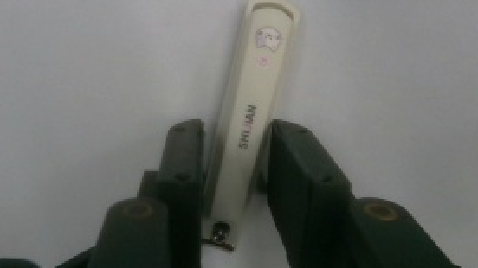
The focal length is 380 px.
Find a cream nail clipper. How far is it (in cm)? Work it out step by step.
Location: (262, 56)
Opposite edges: (221, 116), (268, 127)
Size in the image = sqrt((268 - 221)^2 + (127 - 116)^2) = 48 px
True size: about 1.2 cm
Distance from the camera = focal length * true size / size in the image = 380 * 1.2 / 48 = 9.5 cm
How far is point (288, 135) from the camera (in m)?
0.085
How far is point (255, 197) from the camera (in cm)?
10.9
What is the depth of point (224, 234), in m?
0.088
